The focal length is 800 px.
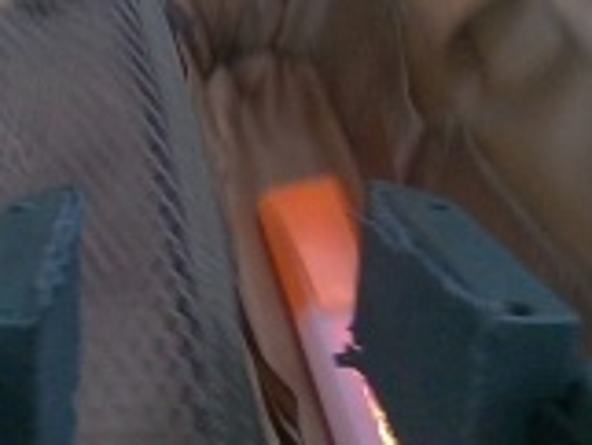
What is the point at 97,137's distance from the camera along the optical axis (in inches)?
6.96

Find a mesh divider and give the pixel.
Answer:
(112,218)

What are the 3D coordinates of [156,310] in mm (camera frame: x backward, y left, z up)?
(-153, 27, -17)

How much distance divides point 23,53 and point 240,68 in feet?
0.243

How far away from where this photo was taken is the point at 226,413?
0.475 ft

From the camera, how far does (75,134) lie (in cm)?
17.8

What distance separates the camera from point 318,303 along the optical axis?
0.656 ft

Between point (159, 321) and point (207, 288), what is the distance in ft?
0.039

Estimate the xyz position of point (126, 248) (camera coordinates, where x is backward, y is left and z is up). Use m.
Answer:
(-0.162, 0.035, -0.005)

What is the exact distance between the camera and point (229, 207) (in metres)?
0.220

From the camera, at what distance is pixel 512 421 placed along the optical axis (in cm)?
7.3

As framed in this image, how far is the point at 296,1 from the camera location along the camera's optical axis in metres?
0.233

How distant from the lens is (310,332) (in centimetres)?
19.6
